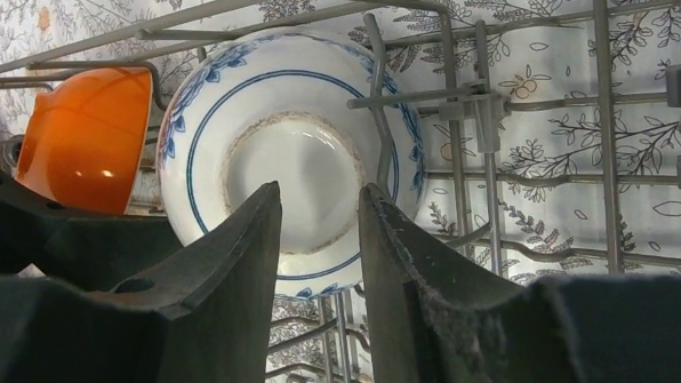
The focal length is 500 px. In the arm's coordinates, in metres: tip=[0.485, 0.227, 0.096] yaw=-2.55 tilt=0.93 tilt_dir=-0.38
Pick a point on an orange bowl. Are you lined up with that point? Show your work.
Orange bowl: at (82, 145)
Going straight down, the gripper lands at: (414, 160)
Offset right in the picture ~ -0.173 m
Offset up in the picture ~ -0.006 m, ignoring height (the point only appears above the landing spot because of the viewpoint)
Picture right, in the arm's axes = (cos(yaw), sin(yaw)) = (cos(-2.55), sin(-2.55)) = (-0.830, -0.558)
Picture up, in the arm's axes = (-sin(yaw), cos(yaw)) = (0.558, -0.830)
Move = offset right * picture right + offset up * picture up = -0.173 * (-0.830, -0.558) + (-0.006) * (0.558, -0.830) = (0.140, 0.102) m
New position = tip + move = (0.485, 0.227) + (0.140, 0.102) = (0.625, 0.329) m
Distance to move = sqrt(0.140**2 + 0.102**2) = 0.173 m
Lined up (within 0.02 m)? 0.173 >= 0.02, so no
